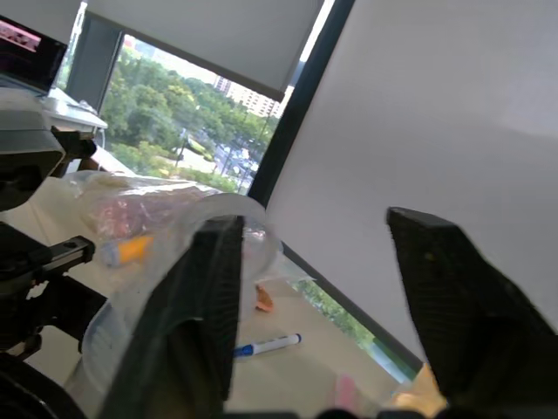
Is point column 510, row 170 further away from the camera than point column 404, row 96?
Nope
Please tell me the depth of point column 377, row 99 as seen from the camera. (in centimetres)
70.1 cm
How far is point column 542, row 192 away from point column 377, row 99, in centimetres?
33.6 cm
From this vantage point, how far off is point column 320, row 36, in centimetres?
77.7 cm
